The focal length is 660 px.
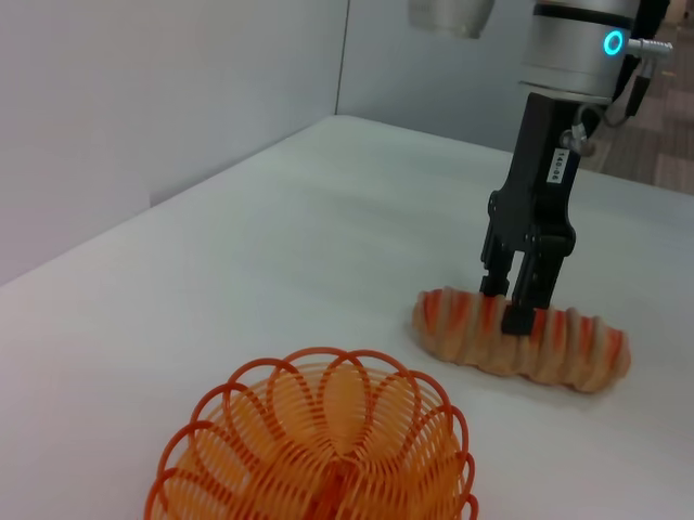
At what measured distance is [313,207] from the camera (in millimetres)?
634

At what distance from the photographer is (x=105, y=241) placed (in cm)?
53.2

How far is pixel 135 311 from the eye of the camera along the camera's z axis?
17.84 inches

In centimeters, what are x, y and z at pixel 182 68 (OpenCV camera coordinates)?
(-13.4, -16.6, 56.7)

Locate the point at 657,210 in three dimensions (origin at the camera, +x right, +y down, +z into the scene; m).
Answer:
(0.339, -0.056, 0.712)

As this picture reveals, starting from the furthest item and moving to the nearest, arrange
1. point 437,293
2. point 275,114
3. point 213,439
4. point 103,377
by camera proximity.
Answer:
point 275,114, point 437,293, point 103,377, point 213,439

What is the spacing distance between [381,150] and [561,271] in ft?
1.010

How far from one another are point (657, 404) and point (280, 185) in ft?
1.307

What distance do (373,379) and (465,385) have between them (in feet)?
0.269

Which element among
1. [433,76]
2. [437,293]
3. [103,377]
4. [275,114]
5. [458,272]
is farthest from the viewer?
[433,76]

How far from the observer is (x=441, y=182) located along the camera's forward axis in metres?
0.723

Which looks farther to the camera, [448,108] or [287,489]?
[448,108]

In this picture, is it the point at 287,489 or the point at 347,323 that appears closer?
the point at 287,489

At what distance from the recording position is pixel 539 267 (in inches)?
15.17

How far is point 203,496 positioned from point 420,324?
0.200 metres

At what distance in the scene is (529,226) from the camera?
0.384m

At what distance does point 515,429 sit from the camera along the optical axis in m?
0.389

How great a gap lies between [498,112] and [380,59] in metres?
0.171

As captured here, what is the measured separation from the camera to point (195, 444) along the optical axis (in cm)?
30.1

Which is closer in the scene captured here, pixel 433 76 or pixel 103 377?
pixel 103 377

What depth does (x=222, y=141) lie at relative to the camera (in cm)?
66.3

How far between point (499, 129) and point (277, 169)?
1.110 feet

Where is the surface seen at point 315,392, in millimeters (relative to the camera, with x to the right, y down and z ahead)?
(-13, 70, 358)
